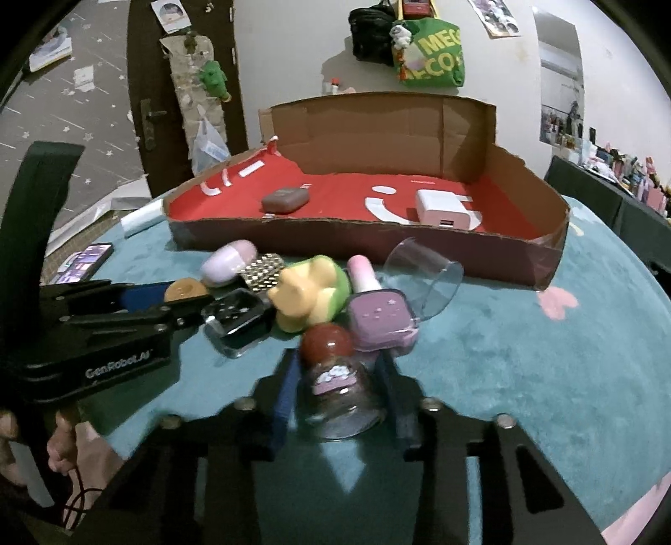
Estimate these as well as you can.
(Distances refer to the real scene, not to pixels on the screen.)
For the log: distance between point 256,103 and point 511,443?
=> 179.5cm
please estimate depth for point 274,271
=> 16.9cm
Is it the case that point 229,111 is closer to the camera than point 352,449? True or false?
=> false
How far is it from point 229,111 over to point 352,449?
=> 171.5cm
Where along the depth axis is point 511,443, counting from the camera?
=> 5.4cm
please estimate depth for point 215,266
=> 16.6cm
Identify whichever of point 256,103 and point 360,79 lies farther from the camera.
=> point 256,103
